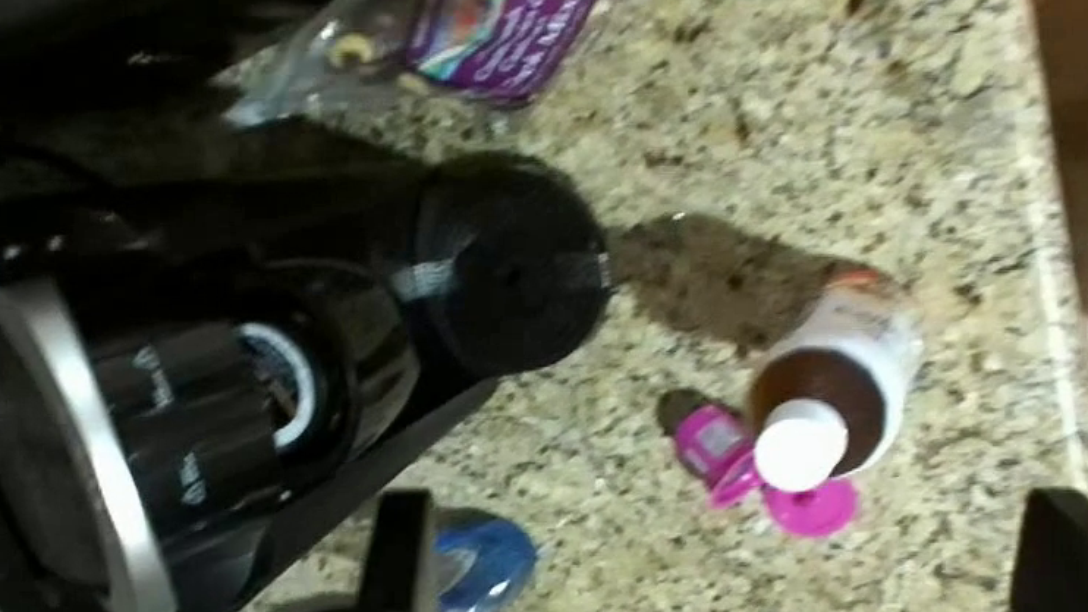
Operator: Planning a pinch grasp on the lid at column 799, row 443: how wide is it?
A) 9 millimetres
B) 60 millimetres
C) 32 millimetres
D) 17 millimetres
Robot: C
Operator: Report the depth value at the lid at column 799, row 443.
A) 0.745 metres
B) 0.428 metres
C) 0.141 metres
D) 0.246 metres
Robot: B
